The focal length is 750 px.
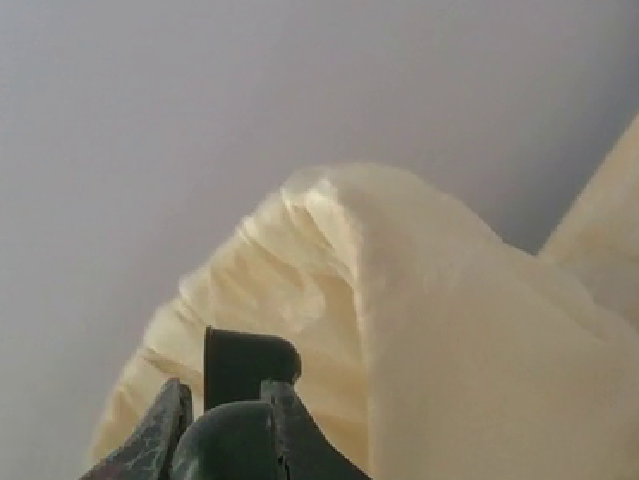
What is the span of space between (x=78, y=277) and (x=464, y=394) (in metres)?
0.41

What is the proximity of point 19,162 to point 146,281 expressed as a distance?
13.6 centimetres

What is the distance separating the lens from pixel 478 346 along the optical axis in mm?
267

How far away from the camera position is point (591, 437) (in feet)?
0.93

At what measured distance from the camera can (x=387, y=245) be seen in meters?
0.29

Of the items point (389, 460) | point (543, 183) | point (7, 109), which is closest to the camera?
point (389, 460)

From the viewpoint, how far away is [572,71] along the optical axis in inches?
25.92

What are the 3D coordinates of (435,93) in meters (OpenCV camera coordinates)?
(0.093, -0.118, 0.624)

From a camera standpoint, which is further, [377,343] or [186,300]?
[186,300]

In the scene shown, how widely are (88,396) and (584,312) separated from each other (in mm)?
433

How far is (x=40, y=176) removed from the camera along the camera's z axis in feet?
1.78

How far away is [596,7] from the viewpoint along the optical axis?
0.65 meters

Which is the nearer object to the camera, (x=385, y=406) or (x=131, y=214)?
(x=385, y=406)

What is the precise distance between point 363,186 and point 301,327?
102 mm

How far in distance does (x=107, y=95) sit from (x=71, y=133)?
39 mm

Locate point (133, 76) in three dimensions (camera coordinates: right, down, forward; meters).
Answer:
(-0.137, -0.119, 0.543)

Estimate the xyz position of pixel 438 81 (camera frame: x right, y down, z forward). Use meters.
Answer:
(0.095, -0.127, 0.622)

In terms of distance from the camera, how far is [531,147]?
66.9 cm

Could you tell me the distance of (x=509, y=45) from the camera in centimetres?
63.1

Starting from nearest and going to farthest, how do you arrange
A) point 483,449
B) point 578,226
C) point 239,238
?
point 483,449 → point 239,238 → point 578,226

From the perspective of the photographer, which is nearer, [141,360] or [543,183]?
[141,360]

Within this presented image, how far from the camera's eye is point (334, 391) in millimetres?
403

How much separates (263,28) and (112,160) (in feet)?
0.49
